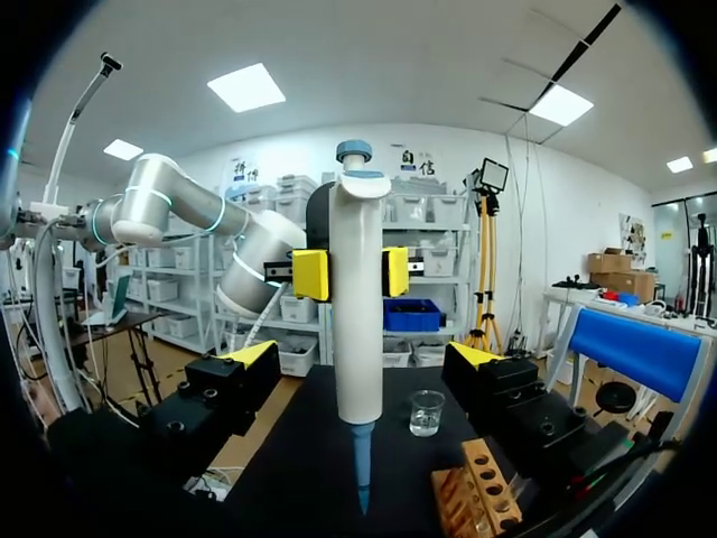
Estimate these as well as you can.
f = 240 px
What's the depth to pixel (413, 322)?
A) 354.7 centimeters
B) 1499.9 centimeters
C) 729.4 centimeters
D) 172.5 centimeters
D
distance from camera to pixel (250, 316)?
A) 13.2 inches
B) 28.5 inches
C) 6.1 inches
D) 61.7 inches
A
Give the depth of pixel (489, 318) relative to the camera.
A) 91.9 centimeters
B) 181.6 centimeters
B
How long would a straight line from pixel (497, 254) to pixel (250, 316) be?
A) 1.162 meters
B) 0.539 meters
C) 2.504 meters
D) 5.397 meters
C
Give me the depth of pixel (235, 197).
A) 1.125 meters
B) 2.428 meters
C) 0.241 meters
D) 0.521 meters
B
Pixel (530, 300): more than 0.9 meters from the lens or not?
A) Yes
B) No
A
